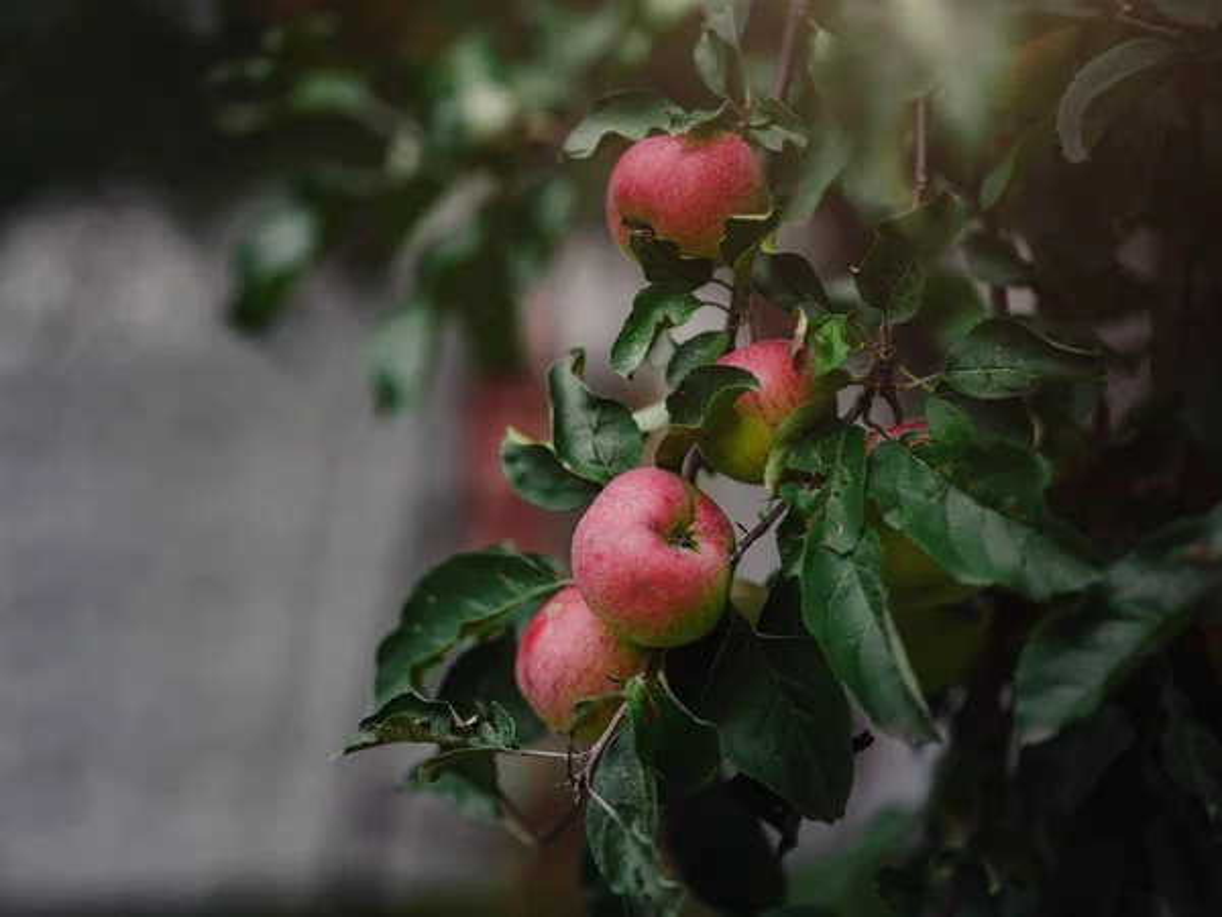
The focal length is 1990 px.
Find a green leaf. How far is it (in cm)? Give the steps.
Location: (980, 514)
Opposite edges: (874, 453), (1096, 579)
Size in the image = √((1096 − 874)² + (579 − 453)²) = 255 px
Real size ≈ 9.3 cm
Distance from the camera = focal length × real size / size in the image = 1990 × 9.3 / 255 = 72.6 cm
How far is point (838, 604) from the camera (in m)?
0.717
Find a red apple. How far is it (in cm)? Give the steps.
Location: (654, 559)
Opposite edges: (634, 469), (675, 644)
Size in the image = √((675 − 634)² + (644 − 469)²) = 180 px
Real size ≈ 7.0 cm
Distance from the camera = focal length × real size / size in the image = 1990 × 7.0 / 180 = 77.4 cm
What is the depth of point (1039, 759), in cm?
90.1
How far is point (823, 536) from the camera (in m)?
0.734
